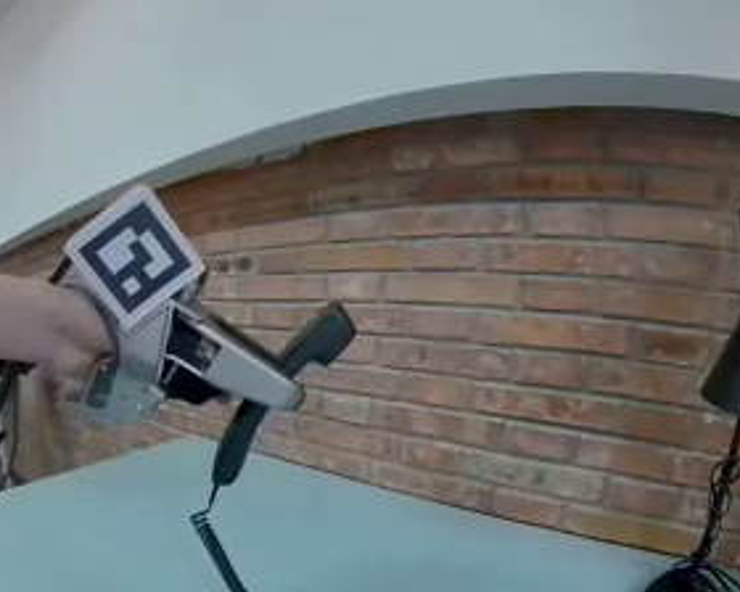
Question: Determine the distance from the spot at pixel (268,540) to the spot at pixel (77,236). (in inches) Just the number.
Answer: 19.2

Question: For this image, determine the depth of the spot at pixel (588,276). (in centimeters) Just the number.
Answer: 58.6

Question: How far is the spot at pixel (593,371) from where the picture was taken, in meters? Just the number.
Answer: 0.567

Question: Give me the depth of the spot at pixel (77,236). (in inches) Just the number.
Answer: 8.3

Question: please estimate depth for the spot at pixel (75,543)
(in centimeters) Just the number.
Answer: 41.9

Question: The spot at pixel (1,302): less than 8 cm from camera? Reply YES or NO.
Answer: NO.

